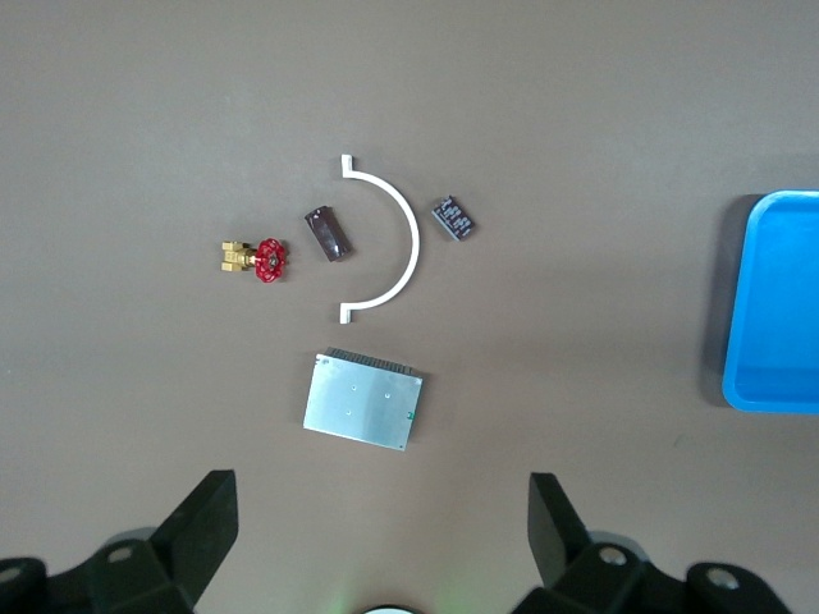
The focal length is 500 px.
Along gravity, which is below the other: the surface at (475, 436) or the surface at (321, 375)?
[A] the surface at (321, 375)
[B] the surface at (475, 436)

B

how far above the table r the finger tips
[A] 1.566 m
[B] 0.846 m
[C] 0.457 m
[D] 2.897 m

C

